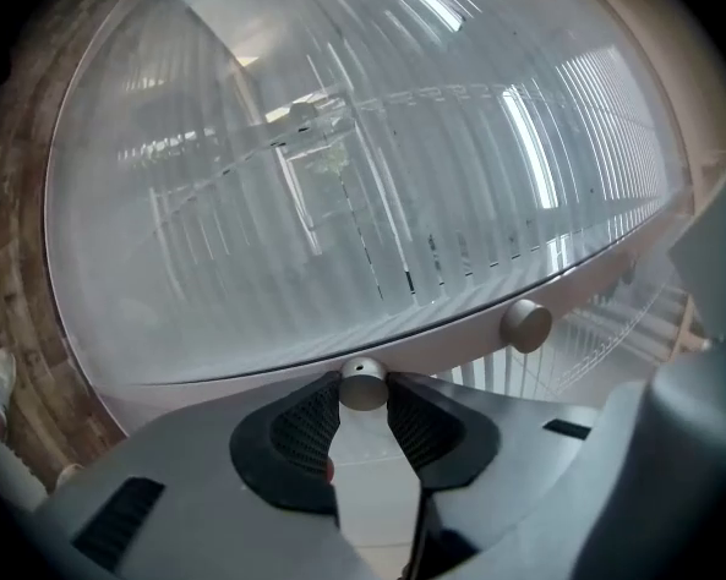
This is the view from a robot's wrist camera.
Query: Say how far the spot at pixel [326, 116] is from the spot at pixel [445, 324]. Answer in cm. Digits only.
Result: 14.5
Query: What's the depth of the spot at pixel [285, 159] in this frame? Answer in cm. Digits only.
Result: 9.9
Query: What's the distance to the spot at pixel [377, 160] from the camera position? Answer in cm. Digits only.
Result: 10.2
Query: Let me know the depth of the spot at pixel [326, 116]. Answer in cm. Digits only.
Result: 8.9
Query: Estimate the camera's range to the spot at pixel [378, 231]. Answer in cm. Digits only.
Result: 11.4
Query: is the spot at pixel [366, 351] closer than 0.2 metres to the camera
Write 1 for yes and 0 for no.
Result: 1
